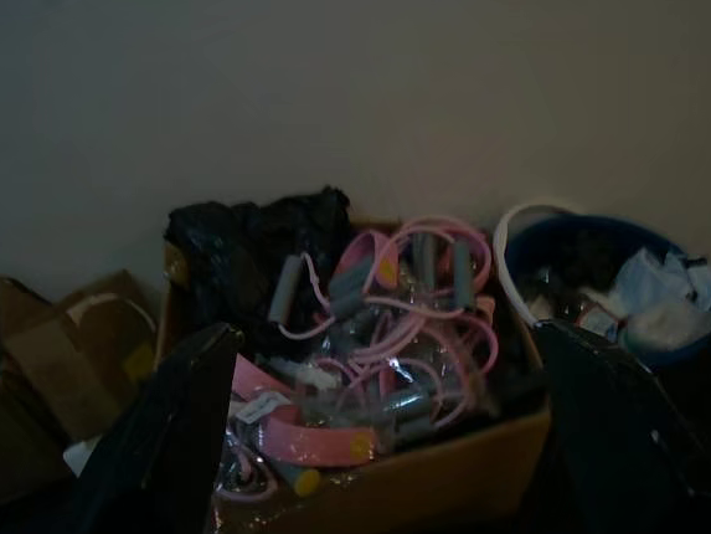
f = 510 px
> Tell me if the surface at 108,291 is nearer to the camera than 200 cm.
yes
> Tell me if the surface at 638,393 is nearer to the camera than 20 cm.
yes
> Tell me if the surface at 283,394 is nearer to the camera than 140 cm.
yes
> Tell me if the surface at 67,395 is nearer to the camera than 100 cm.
yes
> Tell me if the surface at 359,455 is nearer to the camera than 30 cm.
no
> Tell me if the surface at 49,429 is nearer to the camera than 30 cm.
no
